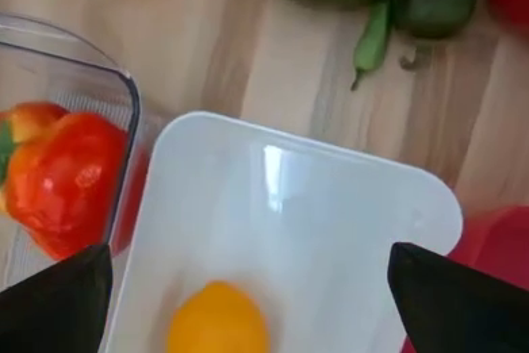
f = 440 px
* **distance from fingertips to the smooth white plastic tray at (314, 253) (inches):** 6.5
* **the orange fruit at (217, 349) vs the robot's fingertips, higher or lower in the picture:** lower
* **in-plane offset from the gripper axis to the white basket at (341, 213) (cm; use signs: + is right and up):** [6.7, -4.5]
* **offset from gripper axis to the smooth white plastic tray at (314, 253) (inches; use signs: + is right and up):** [2.1, -2.8]
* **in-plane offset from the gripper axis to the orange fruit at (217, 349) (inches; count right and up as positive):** [-0.3, -4.2]
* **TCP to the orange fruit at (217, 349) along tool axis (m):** 0.096
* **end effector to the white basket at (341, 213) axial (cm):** 14.2
